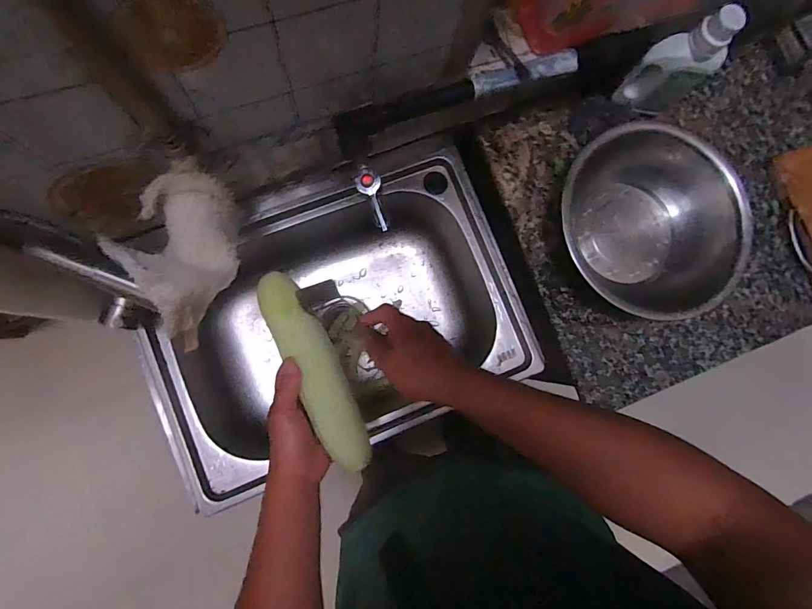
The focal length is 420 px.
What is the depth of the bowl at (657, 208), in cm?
61.7
